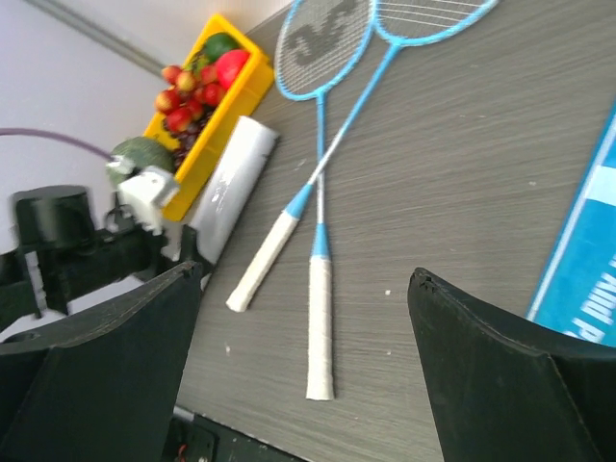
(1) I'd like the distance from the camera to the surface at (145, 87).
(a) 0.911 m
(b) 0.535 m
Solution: a
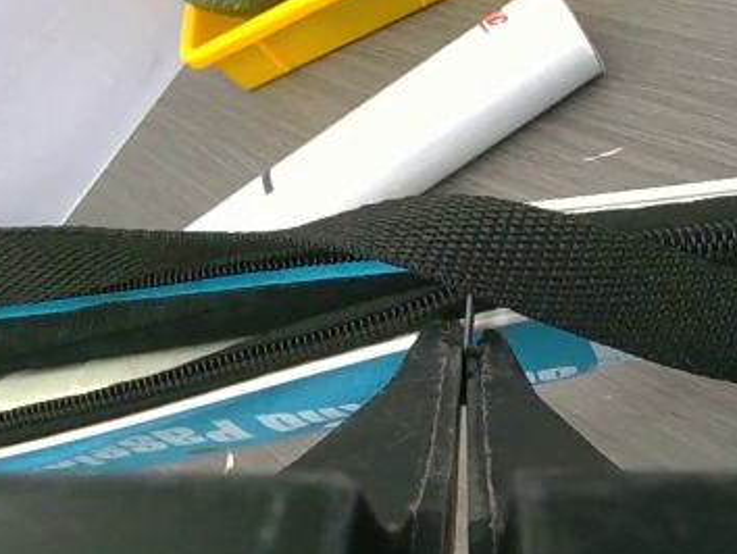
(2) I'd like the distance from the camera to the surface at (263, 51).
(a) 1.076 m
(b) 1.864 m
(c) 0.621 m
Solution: c
